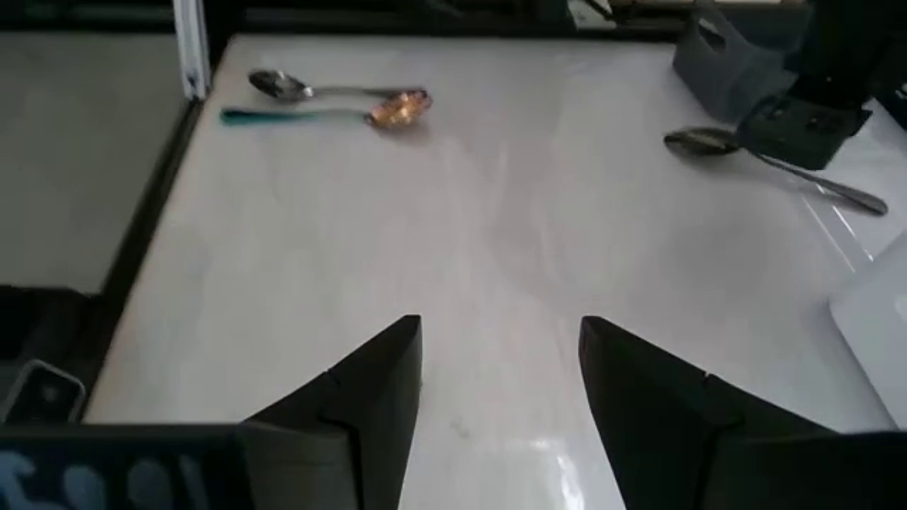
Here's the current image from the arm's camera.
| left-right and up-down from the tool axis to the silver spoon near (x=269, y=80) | 7.7 in left; 2.5 in up |
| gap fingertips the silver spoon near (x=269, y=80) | 16.9 in |
